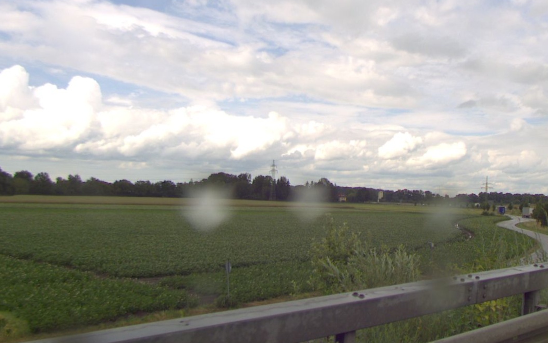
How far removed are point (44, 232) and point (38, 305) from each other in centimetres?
4824

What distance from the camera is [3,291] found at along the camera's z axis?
2978 cm

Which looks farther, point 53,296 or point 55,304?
point 53,296

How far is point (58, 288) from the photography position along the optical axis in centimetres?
3163

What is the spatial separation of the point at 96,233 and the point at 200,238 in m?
15.0

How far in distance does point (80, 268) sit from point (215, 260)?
10.4 meters

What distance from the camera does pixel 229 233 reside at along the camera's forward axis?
7635 cm

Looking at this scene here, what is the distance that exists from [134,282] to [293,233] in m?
47.7

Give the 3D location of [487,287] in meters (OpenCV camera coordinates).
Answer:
(5.45, 2.85, 12.59)

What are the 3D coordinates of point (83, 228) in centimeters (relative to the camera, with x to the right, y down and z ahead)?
(-2786, 813, 8009)

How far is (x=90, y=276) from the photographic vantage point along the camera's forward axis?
1438 inches

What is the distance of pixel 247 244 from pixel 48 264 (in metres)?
23.4

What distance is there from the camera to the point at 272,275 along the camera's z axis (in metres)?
37.0

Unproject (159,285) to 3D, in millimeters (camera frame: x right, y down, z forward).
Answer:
(-6693, 6543, 31493)

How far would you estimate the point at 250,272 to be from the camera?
1485 inches

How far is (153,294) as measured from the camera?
2991 centimetres

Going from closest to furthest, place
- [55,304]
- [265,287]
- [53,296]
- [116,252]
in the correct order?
[55,304]
[53,296]
[265,287]
[116,252]

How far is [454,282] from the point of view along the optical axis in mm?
13293

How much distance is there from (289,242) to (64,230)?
33.5m

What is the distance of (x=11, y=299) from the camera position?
2730 cm

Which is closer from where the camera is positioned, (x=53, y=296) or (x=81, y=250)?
(x=53, y=296)

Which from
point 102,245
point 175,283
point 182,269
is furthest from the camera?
point 102,245

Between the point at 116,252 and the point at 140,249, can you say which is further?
the point at 140,249
